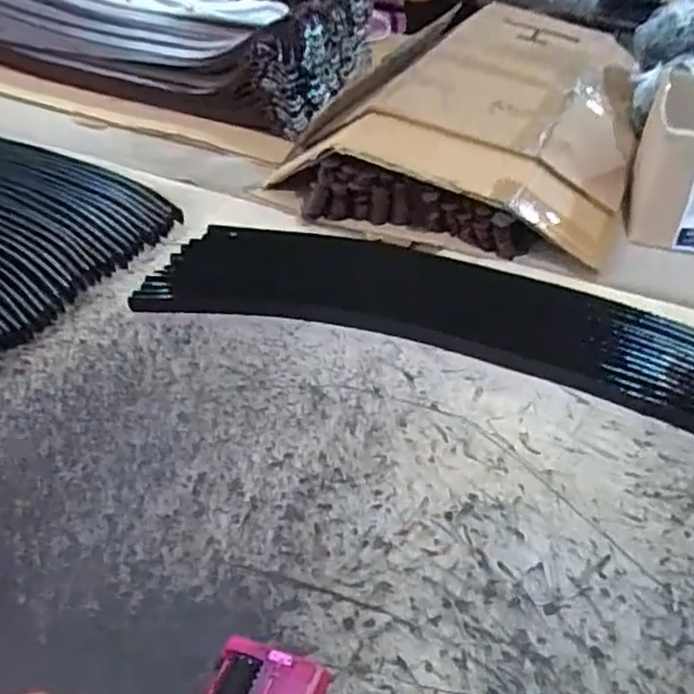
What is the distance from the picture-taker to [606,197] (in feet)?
4.69

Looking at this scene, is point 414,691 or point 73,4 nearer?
point 414,691

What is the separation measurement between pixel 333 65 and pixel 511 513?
4.567 ft

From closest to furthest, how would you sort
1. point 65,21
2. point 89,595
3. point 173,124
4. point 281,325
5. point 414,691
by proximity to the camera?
point 414,691 < point 89,595 < point 281,325 < point 173,124 < point 65,21

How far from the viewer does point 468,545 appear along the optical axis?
30.23 inches

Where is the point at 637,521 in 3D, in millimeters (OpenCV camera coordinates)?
(386, 231, 789)

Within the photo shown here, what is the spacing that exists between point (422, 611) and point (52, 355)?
69.6 centimetres

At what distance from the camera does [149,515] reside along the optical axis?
2.634ft

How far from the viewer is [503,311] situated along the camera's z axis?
44.61 inches

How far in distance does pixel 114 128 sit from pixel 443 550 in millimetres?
1356

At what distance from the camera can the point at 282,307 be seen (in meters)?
1.19

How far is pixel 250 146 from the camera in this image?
1510 mm

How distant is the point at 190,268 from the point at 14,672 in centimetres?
71.9

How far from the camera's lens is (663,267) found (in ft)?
4.30

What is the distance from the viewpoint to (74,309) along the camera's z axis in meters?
1.13

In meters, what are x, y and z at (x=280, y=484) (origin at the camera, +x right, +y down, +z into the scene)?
(-0.086, 0.185, 0.840)

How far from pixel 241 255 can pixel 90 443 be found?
46.0 centimetres

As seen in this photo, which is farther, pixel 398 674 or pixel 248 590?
pixel 248 590

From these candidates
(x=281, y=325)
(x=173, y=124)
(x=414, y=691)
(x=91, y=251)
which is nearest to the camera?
(x=414, y=691)

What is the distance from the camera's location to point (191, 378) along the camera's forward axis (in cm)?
100.0

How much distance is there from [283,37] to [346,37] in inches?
9.31

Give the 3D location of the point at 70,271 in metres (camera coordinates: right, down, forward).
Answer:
(-0.475, -0.124, 1.187)

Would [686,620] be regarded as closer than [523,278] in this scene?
Yes
